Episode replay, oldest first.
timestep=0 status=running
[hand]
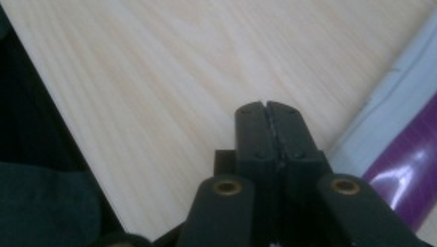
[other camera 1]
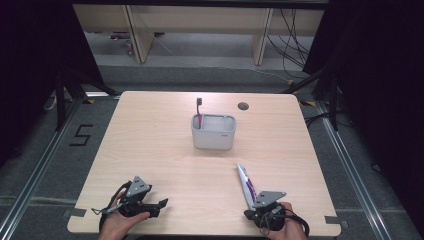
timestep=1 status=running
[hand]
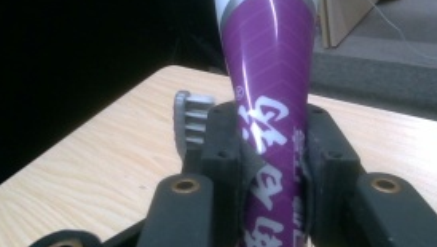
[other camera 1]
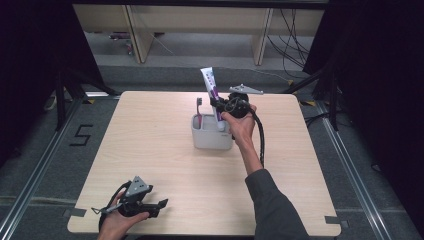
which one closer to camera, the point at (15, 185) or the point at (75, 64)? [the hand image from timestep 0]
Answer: the point at (75, 64)
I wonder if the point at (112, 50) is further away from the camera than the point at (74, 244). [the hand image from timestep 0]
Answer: no
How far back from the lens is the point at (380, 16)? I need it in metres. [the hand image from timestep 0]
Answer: about 0.131 metres
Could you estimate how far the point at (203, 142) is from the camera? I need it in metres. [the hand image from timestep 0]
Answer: about 0.125 metres
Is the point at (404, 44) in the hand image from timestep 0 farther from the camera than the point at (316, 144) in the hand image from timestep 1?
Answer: yes
